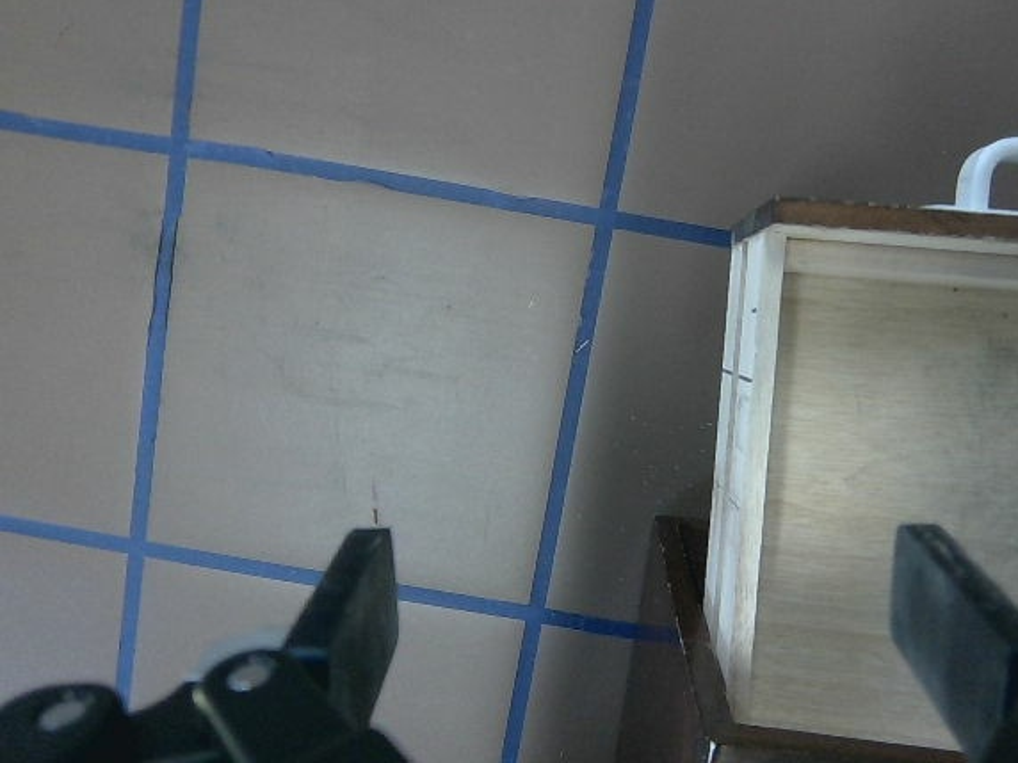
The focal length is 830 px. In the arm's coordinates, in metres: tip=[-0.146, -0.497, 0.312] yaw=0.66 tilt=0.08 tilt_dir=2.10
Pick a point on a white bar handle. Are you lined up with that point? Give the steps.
White bar handle: at (1015, 150)
Spot straight below the gripper: (612, 331)
Offset right in the picture ≈ 0.174 m
Offset up in the picture ≈ 0.089 m
Picture right, in the arm's axes = (cos(yaw), sin(yaw)) = (cos(0.66), sin(0.66)) = (0.790, 0.613)
Picture up, in the arm's axes = (-sin(yaw), cos(yaw)) = (-0.613, 0.790)
Move = offset right × picture right + offset up × picture up = 0.174 × (0.790, 0.613) + 0.089 × (-0.613, 0.790) = (0.083, 0.177) m
Goal = tip + move = (-0.146, -0.497) + (0.083, 0.177) = (-0.063, -0.320) m
Distance to move = √(0.083² + 0.177²) = 0.195 m
Lined up (within 0.02 m)? 0.195 ≥ 0.02, so no
